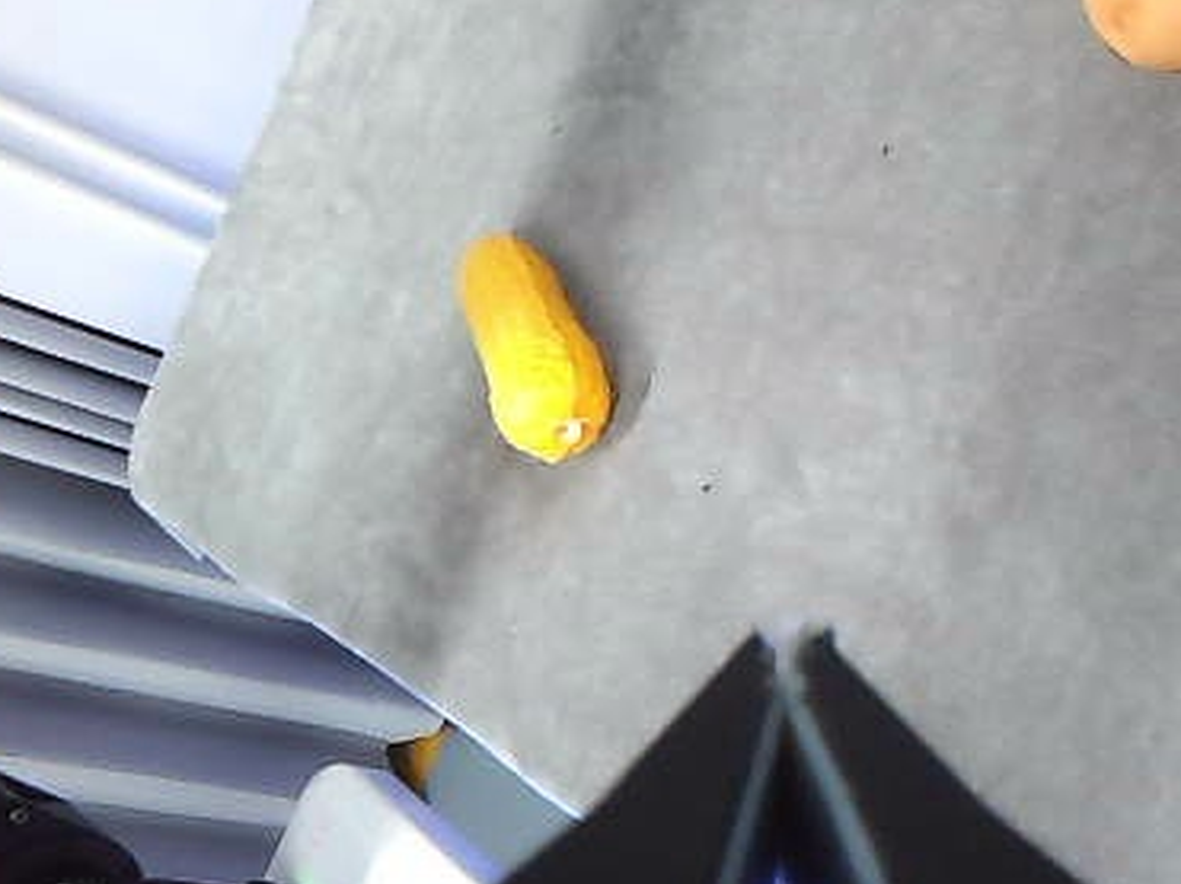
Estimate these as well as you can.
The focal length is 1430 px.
(1) Before I do anything, I need to know how wide the yellow vegetable located at x=541, y=362 is.
Solution: 4.2 centimetres
